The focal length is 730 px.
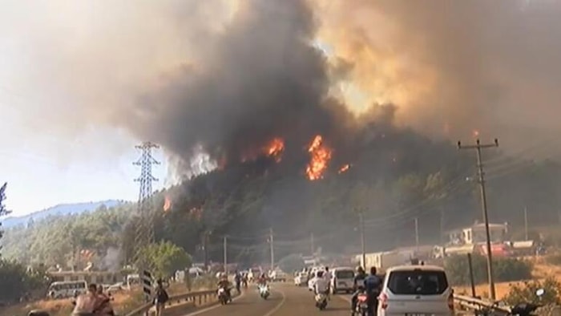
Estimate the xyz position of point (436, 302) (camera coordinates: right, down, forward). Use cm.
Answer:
(374, 347, 1741)

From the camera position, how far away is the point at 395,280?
58.7ft

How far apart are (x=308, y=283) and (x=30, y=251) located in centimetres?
3056

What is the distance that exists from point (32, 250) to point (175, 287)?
88.5 feet

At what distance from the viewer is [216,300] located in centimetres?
5088

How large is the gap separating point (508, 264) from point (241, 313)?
34896 mm

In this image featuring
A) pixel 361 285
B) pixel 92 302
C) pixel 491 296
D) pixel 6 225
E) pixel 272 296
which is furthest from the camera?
pixel 6 225

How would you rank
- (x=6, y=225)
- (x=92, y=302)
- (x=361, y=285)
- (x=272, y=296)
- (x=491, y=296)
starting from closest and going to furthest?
(x=92, y=302) < (x=361, y=285) < (x=491, y=296) < (x=272, y=296) < (x=6, y=225)

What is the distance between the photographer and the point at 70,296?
48.4 meters

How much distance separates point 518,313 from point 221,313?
22.2 m

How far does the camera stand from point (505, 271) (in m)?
61.1

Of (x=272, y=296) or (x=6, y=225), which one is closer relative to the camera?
(x=272, y=296)

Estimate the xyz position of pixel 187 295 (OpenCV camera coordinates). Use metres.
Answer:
(-5.36, 7.96, 42.03)

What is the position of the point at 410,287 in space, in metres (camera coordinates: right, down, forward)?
(3.17, 3.15, 17.67)

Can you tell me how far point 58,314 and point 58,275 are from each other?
45324mm

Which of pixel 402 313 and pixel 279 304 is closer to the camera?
pixel 402 313

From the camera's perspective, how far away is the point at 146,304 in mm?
31328

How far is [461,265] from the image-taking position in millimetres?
62031

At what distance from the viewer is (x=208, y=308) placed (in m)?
41.0

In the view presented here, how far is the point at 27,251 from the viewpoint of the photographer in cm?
7444

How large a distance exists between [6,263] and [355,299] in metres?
21.8

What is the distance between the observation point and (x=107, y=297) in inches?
679

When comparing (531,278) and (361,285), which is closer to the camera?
(361,285)
